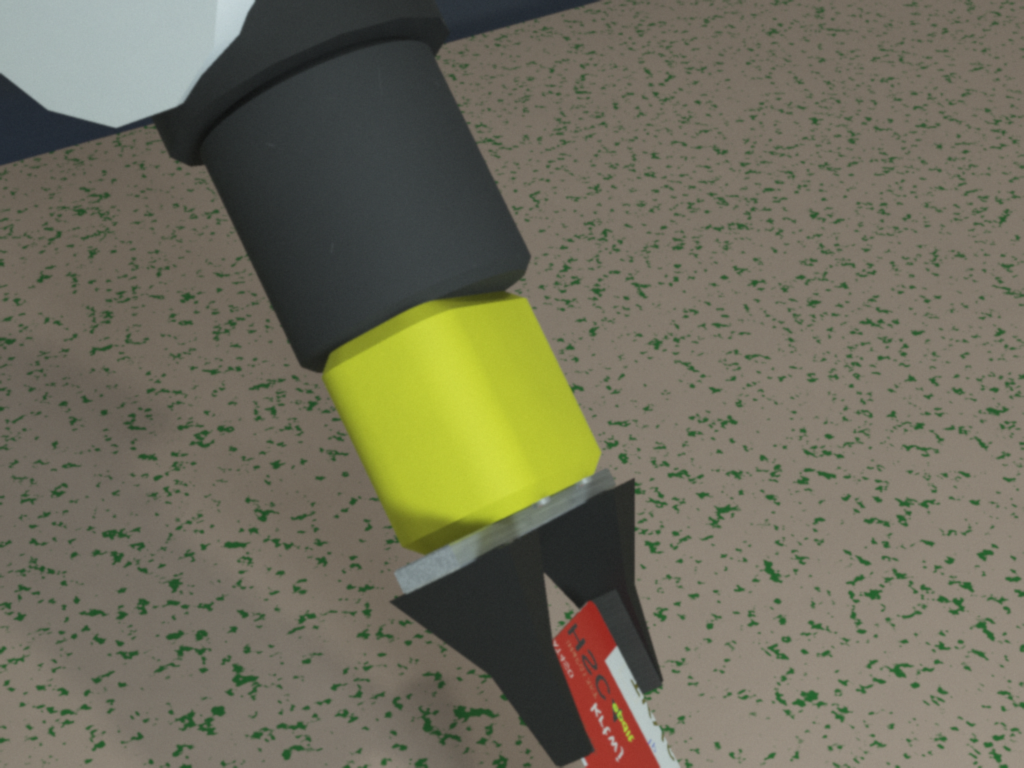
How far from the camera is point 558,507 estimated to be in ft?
1.529

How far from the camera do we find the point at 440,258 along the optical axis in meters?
0.432

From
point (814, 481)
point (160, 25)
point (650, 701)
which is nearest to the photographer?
point (160, 25)

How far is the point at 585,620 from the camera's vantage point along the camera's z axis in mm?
468

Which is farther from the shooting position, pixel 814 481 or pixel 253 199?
pixel 814 481

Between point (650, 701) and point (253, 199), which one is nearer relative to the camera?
point (253, 199)

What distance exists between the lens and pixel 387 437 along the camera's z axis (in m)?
0.429

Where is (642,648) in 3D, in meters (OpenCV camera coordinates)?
(0.036, 0.073, 0.483)

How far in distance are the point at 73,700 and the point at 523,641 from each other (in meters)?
0.263

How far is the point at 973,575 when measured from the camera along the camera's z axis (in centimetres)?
67.6

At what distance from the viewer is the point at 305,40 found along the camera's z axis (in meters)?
0.428

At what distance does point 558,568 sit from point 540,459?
0.209 ft

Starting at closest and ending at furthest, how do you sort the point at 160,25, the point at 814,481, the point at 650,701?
the point at 160,25
the point at 650,701
the point at 814,481

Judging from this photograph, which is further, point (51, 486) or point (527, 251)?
point (51, 486)

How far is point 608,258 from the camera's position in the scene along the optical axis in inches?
35.13

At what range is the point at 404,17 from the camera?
440 millimetres

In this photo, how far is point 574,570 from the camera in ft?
1.603

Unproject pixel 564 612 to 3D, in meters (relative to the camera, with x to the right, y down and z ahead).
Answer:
(0.020, 0.086, 0.659)

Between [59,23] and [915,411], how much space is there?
45.0cm

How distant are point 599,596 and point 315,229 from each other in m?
0.132

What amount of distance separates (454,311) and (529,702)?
0.317 ft

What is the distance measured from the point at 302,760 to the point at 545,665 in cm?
20.3

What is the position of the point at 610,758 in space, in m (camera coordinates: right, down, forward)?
(0.025, 0.094, 0.442)
